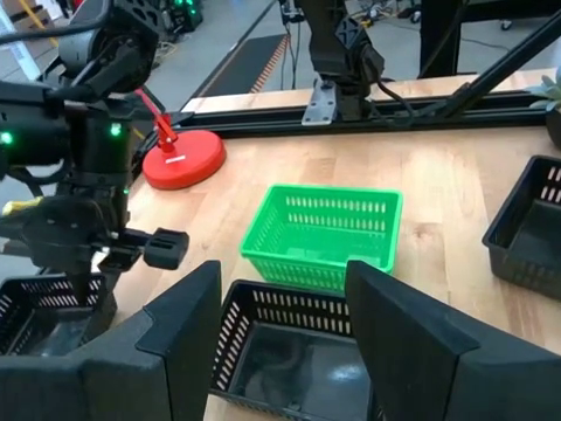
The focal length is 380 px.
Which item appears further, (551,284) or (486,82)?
(486,82)

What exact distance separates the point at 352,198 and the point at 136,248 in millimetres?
252

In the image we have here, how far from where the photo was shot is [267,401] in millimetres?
341

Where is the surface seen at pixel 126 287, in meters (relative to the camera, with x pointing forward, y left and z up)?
(0.480, 0.202, -0.100)

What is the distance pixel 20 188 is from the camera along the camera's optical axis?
2.604 m

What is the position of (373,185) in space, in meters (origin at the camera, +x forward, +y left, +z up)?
(0.542, -0.128, 0.035)

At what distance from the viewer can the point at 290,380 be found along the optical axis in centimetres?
35.2

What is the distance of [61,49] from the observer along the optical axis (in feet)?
0.983

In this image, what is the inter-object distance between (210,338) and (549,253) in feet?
1.427

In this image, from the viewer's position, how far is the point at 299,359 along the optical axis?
1.201 ft

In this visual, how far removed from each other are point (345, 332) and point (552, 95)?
1.279 feet

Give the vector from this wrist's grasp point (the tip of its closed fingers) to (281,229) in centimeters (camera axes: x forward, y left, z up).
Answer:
(38.3, 0.1, -0.5)

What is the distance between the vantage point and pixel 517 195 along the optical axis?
41.2cm

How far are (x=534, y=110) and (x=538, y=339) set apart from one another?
1.210ft

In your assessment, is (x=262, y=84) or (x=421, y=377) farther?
(x=262, y=84)

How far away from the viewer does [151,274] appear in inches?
19.31

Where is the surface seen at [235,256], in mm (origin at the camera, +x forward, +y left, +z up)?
(488, 59, -60)

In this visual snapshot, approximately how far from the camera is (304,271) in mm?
392

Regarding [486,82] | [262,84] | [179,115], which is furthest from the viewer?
[262,84]

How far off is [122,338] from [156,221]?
54.1 cm

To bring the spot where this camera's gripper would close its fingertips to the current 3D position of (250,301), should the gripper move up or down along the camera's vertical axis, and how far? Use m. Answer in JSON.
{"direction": "down", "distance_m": 0.073}

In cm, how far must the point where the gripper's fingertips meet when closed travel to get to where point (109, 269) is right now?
25.3

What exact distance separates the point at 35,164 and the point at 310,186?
0.982ft

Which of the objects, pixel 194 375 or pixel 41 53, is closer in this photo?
pixel 194 375

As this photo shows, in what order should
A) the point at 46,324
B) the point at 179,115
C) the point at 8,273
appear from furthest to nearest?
the point at 8,273 → the point at 179,115 → the point at 46,324

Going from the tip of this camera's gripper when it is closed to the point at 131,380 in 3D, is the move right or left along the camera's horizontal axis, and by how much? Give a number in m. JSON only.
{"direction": "left", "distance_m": 0.019}

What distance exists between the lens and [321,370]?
355 millimetres
